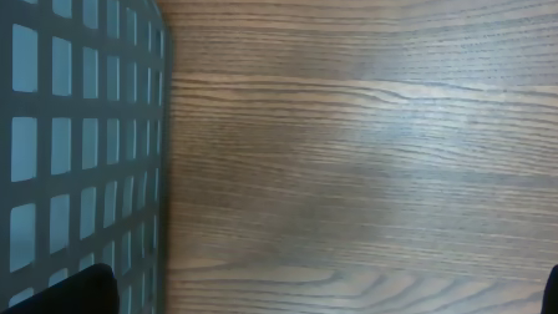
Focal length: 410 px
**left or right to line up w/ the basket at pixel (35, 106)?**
left

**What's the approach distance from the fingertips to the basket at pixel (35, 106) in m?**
0.10

